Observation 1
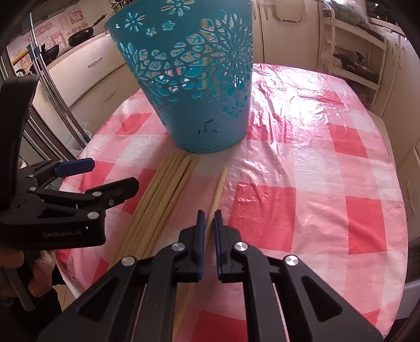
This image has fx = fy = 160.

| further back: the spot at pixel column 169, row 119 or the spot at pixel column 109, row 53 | spot at pixel column 109, row 53 |
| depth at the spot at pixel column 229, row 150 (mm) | 171 |
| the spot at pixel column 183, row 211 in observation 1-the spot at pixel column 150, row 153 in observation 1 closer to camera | spot at pixel column 183, row 211 in observation 1 |
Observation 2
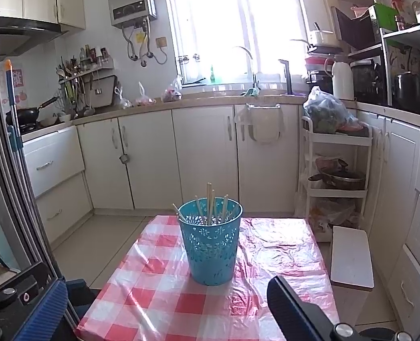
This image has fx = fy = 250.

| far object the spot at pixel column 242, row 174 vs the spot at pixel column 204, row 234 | spot at pixel column 242, row 174 |
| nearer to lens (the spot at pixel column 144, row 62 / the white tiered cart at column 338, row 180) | white tiered cart at column 338, row 180 |
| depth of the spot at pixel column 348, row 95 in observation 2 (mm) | 1272 |
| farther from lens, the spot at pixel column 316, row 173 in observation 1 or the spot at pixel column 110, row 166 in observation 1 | spot at pixel column 110, row 166 in observation 1 |
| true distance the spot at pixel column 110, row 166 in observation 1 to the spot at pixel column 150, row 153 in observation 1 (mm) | 66 |
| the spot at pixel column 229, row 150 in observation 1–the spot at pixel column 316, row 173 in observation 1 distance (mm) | 95 |
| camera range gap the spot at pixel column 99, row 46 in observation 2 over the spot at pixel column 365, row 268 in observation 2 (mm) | 1139 |
